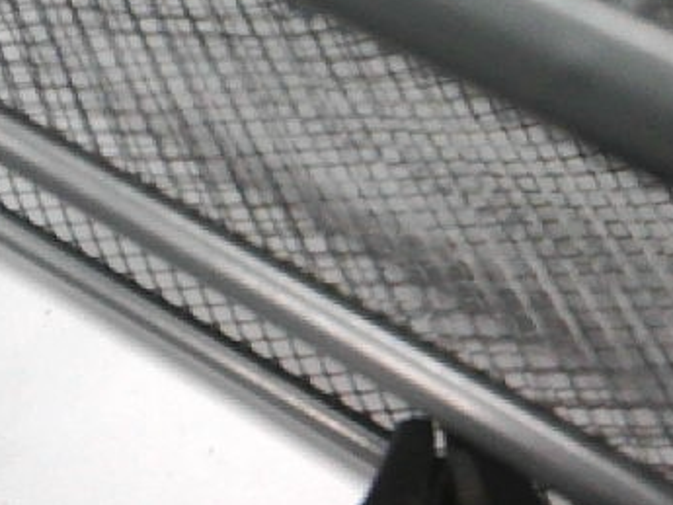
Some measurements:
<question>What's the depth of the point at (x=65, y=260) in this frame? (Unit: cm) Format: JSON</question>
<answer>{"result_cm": 17.1}</answer>
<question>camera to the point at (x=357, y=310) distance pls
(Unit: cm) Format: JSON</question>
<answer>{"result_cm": 10.1}</answer>
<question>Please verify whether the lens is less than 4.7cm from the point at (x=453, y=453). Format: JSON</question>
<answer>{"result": false}</answer>
